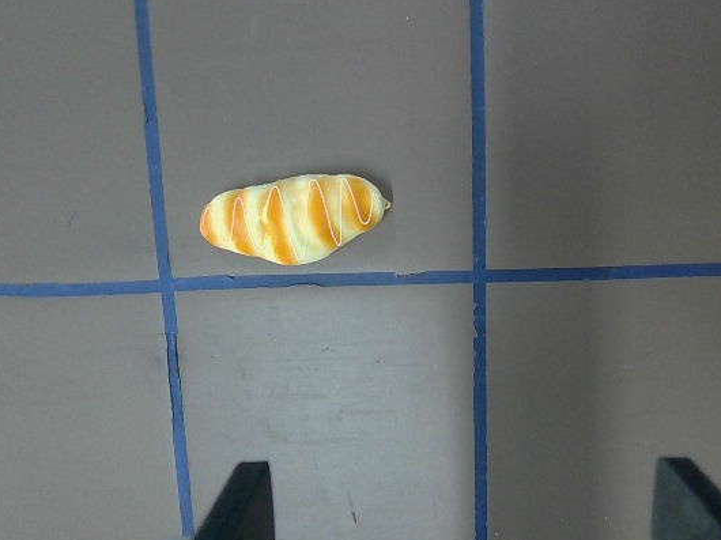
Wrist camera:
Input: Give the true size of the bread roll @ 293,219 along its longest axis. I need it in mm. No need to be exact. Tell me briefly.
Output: Roughly 134 millimeters at its longest.
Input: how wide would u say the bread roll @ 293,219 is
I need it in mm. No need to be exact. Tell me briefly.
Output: About 62 millimeters.
